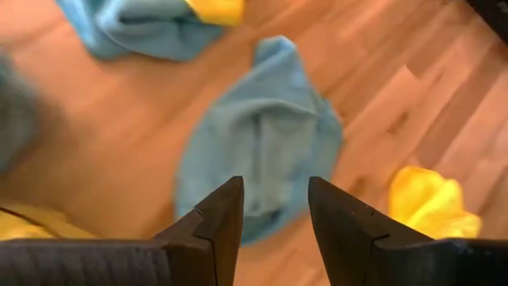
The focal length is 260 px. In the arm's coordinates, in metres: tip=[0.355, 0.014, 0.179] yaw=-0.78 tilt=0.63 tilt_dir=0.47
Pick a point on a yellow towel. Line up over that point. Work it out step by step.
Yellow towel: at (425, 205)
Spot straight below the gripper: (227, 202)
Gap right in the image ~ 0.251 m
Gap up in the image ~ -0.003 m
Image right, in the arm's axes = (cos(yaw), sin(yaw)) = (cos(-0.78), sin(-0.78)) = (0.711, -0.703)
Image up, in the arm's axes = (-sin(yaw), cos(yaw)) = (0.703, 0.711)
Move = gap right * image right + gap up * image up = 0.251 * (0.711, -0.703) + (-0.003) * (0.703, 0.711) = (0.176, -0.179) m
Target = tip + move = (0.355, 0.014) + (0.176, -0.179) = (0.531, -0.165) m
Distance to move = sqrt(0.176**2 + (-0.179)**2) = 0.251 m
Lined up before moving (within 0.02 m)? 0.251 >= 0.02, so no
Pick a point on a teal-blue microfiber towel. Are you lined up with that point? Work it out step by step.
Teal-blue microfiber towel: at (154, 28)
Spot straight below the gripper: (227, 202)
Gap right in the image ~ -0.087 m
Gap up in the image ~ 0.176 m
Image right, in the arm's axes = (cos(yaw), sin(yaw)) = (cos(-0.78), sin(-0.78)) = (0.711, -0.703)
Image up, in the arm's axes = (-sin(yaw), cos(yaw)) = (0.703, 0.711)
Move = gap right * image right + gap up * image up = -0.087 * (0.711, -0.703) + 0.176 * (0.703, 0.711) = (0.062, 0.186) m
Target = tip + move = (0.355, 0.014) + (0.062, 0.186) = (0.417, 0.200) m
Distance to move = sqrt(0.062**2 + 0.186**2) = 0.196 m
Lined up (within 0.02 m)? 0.196 >= 0.02, so no
